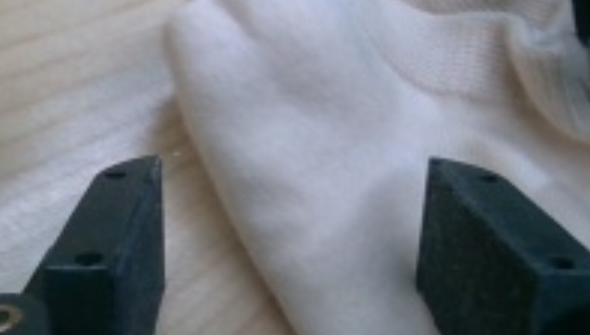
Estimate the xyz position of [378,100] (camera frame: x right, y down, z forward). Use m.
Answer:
(0.013, -0.011, 0.105)

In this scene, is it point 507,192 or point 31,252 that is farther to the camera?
point 31,252

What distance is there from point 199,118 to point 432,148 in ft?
0.126

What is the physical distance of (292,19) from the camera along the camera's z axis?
98mm

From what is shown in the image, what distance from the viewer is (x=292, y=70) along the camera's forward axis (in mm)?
99

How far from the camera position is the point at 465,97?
11.5cm

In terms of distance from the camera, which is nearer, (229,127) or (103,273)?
(103,273)

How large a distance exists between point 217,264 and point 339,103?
38mm

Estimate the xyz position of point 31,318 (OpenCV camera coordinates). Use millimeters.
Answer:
(-26, 15, 62)

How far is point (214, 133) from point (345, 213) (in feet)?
0.076

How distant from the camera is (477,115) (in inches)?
4.50

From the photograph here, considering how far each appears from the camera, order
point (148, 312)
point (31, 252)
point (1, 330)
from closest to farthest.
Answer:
point (1, 330), point (148, 312), point (31, 252)

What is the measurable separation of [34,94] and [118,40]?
22 mm

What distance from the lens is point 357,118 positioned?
10.3 centimetres

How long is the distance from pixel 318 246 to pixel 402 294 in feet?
0.048

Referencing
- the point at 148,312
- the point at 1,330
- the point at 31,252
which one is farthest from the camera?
the point at 31,252

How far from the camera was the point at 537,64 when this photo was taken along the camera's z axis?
0.110 meters

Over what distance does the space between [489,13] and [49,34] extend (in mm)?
85

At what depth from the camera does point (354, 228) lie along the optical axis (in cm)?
9.9

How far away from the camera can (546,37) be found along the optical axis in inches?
4.48

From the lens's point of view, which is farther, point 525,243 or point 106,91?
point 106,91

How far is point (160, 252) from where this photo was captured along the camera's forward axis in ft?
0.297

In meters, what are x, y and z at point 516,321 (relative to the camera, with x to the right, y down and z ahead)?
(0.023, 0.016, 0.071)
